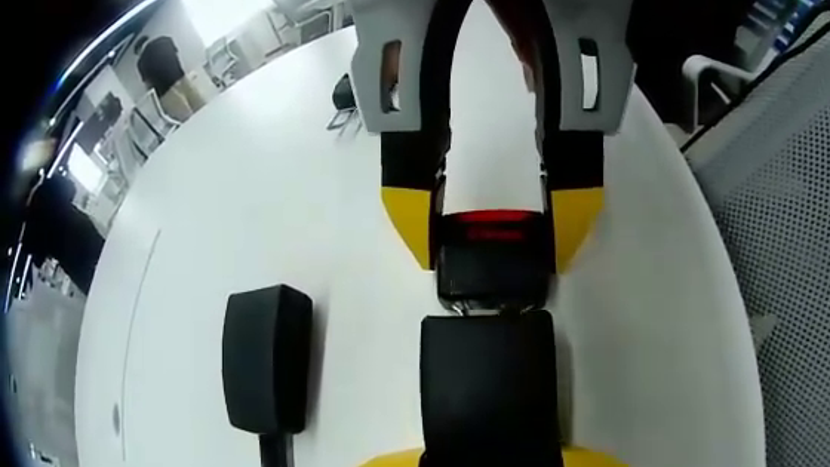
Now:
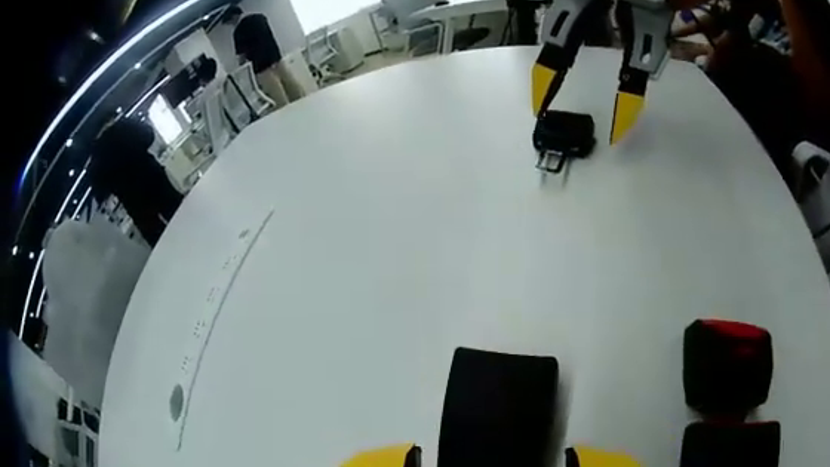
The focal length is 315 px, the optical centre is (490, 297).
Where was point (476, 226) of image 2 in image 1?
[283, 191]
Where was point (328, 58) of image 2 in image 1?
[229, 66]
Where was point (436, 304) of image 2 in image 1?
[249, 266]
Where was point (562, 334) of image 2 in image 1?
[331, 265]
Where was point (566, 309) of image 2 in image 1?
[337, 241]
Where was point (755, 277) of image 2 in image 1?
hidden
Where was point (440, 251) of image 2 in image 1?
[256, 221]
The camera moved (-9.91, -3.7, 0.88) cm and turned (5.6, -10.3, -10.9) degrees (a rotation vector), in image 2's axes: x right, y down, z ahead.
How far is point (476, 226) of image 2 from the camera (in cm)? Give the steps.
Same point in image 1: (283, 191)
Lens distortion: too large to triangulate
Estimated depth ~ 22.5 cm
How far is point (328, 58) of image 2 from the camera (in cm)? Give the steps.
Same point in image 1: (229, 66)
Lens distortion: too large to triangulate
Estimated depth ~ 251.5 cm
